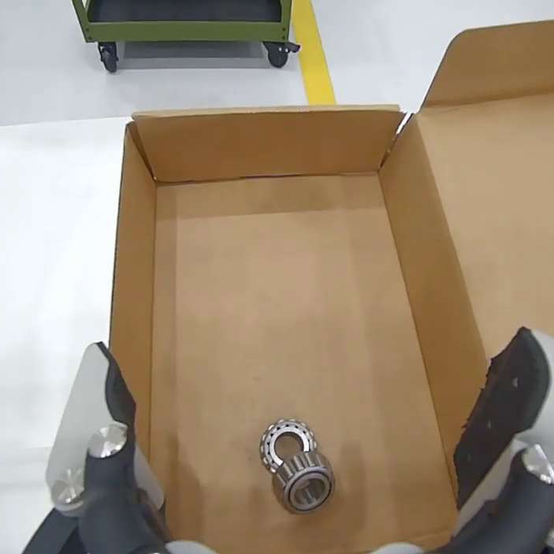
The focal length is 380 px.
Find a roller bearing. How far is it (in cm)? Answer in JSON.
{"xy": [305, 482], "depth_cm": 22.2}
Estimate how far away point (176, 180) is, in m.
0.322
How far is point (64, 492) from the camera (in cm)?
8.0
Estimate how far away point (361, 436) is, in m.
0.258
